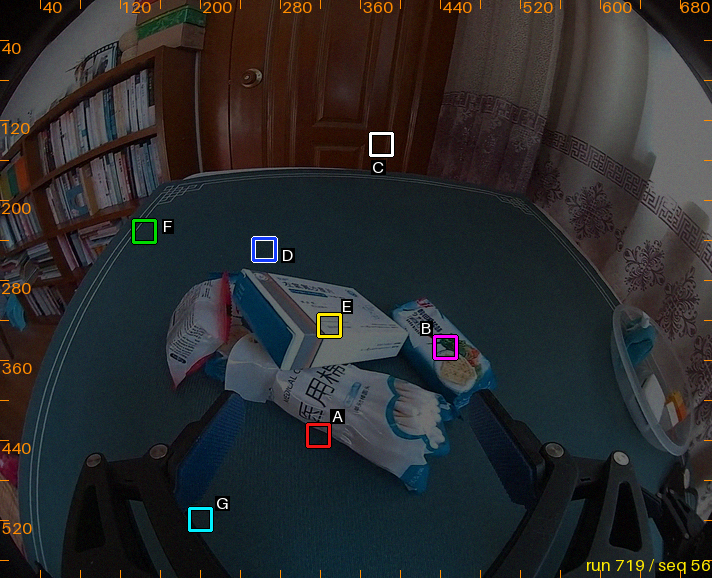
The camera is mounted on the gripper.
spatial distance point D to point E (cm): 17.3
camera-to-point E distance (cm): 13.7
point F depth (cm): 27.8
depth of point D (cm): 27.0
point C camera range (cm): 83.5
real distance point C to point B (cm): 89.9
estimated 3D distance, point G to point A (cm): 9.5
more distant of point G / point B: point B
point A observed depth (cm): 15.6
